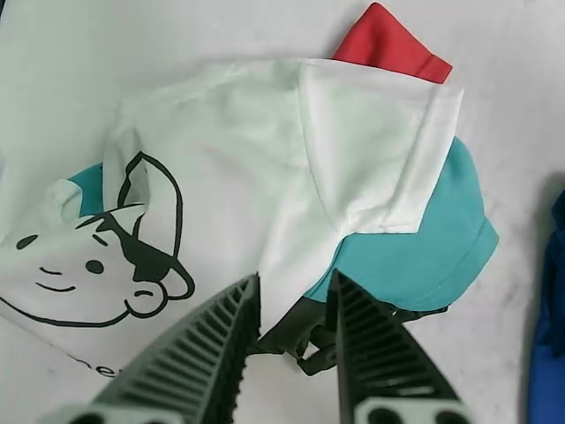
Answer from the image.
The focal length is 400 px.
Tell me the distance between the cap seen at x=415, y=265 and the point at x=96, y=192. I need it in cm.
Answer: Close to 23.5 centimeters.
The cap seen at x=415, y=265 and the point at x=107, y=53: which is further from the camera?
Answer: The point at x=107, y=53 is the farther one.
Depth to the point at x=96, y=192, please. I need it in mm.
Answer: Looks like 303 millimeters.
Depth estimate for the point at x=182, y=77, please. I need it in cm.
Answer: 30.9 centimeters or so.
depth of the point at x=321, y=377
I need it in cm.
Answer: 28.3 centimeters.
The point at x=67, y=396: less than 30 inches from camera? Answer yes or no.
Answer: Yes.
